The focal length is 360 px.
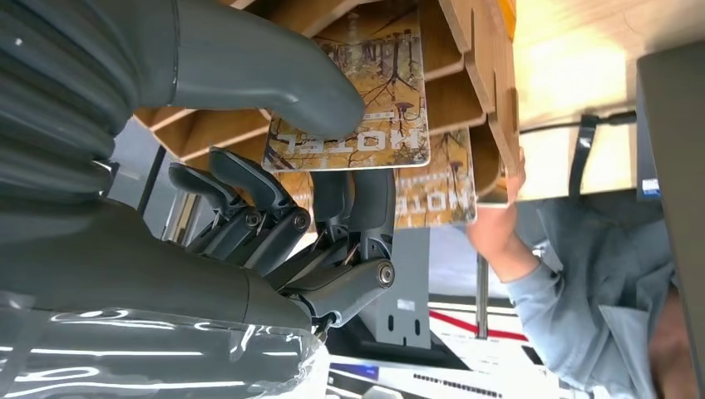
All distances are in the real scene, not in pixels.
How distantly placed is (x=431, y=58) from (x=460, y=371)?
1.129 metres

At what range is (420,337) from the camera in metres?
1.071

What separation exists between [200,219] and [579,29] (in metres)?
0.794

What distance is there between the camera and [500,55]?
154mm

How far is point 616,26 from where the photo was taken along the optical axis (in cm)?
21.6

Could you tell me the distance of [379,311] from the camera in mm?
1062

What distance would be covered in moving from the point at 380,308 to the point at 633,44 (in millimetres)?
940

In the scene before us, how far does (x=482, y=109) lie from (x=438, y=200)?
0.152 feet

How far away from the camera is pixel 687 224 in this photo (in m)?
0.145

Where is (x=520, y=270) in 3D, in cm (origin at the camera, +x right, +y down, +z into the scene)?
(25.0, 9.9, 52.8)

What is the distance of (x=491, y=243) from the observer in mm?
490

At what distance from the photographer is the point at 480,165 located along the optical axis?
0.523 ft

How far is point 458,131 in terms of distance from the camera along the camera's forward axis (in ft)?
0.521

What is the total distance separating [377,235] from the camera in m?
0.140

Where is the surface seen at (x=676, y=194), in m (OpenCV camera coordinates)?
(0.142, -0.004, 0.155)

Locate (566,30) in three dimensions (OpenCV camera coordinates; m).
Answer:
(0.136, -0.110, 0.225)
